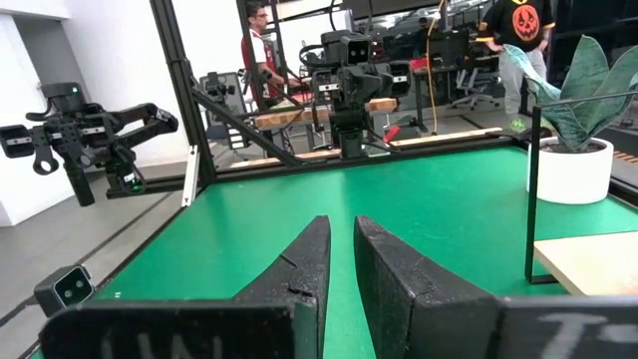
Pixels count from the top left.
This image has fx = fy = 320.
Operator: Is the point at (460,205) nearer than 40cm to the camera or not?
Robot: no
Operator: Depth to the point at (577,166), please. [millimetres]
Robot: 436mm
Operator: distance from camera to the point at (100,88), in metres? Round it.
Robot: 3.92m
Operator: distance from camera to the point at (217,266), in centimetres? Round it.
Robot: 46cm
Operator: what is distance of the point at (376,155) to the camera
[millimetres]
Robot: 775mm
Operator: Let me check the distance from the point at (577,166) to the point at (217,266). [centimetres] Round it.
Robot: 51cm
